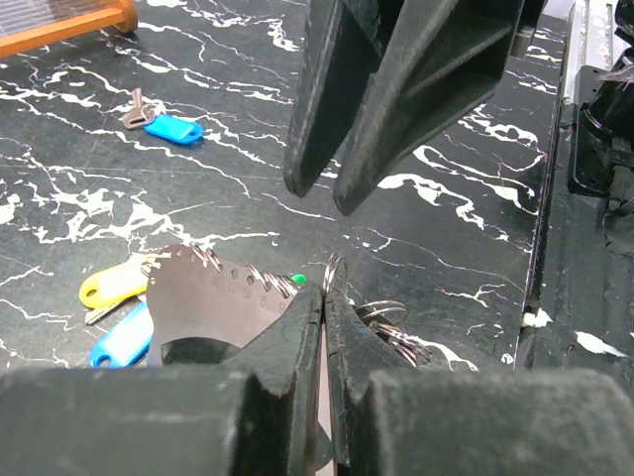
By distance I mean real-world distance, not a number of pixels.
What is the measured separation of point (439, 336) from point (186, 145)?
222 mm

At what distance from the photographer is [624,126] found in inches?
13.59

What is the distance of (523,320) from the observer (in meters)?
0.255

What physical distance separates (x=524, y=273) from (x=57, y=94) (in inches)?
14.77

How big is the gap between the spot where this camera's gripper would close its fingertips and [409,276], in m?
0.127

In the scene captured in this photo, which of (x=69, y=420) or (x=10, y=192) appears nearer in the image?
(x=69, y=420)

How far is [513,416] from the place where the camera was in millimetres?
30

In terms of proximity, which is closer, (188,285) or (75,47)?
(188,285)

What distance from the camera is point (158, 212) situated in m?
0.279

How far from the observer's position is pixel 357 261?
0.267 meters

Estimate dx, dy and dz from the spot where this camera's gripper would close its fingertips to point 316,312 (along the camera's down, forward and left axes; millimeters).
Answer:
(2, -30, 2)

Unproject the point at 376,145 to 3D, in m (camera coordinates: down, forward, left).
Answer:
(-0.026, 0.120, -0.017)

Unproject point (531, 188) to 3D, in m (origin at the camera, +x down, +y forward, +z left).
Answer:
(-0.038, 0.321, -0.164)

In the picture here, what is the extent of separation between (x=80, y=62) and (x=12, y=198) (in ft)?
0.531

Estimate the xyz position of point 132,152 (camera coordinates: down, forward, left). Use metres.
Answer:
(-0.062, 0.312, 0.133)

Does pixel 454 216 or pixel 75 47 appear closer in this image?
pixel 454 216

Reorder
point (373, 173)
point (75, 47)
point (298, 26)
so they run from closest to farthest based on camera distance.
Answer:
1. point (373, 173)
2. point (75, 47)
3. point (298, 26)

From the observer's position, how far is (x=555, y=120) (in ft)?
1.256

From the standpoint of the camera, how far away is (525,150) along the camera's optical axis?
1.149 feet

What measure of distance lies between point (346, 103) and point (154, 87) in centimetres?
27.5

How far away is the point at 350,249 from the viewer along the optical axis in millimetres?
272

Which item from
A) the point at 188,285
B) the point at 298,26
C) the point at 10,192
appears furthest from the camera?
the point at 298,26

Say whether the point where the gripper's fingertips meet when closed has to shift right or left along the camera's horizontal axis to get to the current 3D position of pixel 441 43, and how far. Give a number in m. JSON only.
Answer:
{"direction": "right", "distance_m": 0.034}

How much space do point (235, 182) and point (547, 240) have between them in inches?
8.73

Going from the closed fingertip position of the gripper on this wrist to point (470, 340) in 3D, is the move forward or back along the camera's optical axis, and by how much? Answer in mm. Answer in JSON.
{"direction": "forward", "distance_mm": 89}

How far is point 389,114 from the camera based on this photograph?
118 mm

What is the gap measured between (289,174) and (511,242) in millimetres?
208
